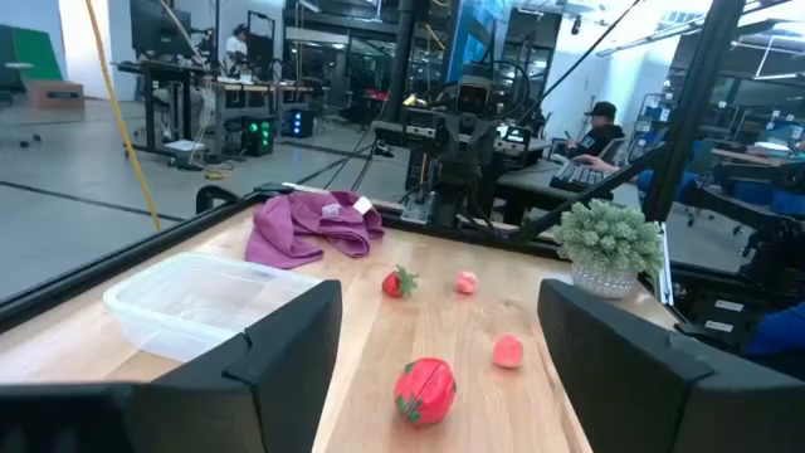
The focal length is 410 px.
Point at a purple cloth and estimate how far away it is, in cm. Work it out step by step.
Location: (299, 214)
Edge pixels: (250, 237), (380, 216)
Span in pixels = sqrt((380 - 250)^2 + (237 - 216)^2) = 132 px
Actual span ≈ 21.6 cm
Distance = focal length * actual span / span in pixels = 410 * 21.6 / 132 = 67.1 cm
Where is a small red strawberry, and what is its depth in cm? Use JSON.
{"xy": [400, 281], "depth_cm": 51.8}
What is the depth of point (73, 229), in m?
2.389
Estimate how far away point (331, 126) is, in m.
4.736
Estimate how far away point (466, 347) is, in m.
0.440
